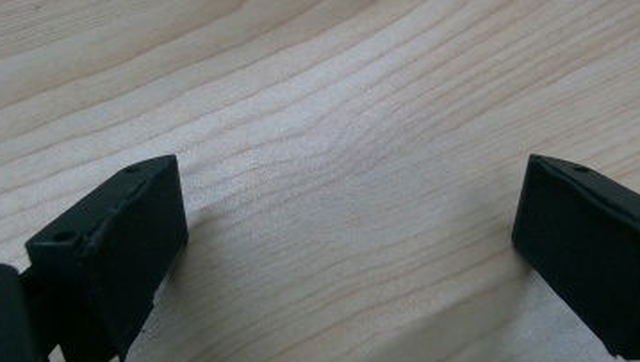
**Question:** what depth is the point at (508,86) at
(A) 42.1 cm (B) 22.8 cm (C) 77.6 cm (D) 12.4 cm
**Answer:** (D) 12.4 cm

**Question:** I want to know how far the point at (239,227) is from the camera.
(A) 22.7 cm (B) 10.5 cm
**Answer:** (B) 10.5 cm

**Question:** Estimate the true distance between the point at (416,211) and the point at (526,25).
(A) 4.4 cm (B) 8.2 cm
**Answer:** (B) 8.2 cm

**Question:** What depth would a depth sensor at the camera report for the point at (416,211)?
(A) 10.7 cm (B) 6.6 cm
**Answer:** (A) 10.7 cm

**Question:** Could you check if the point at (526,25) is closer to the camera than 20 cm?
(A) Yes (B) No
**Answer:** (A) Yes

